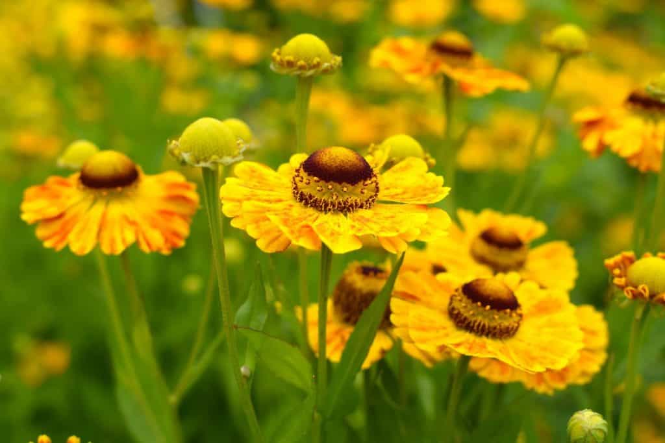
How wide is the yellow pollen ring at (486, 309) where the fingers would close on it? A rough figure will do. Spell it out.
Two centimetres.
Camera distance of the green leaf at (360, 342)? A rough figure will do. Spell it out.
Twenty-seven centimetres.
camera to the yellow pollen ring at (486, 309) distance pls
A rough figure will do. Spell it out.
Twenty-nine centimetres.
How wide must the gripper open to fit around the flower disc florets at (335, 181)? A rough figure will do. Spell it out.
Two centimetres.
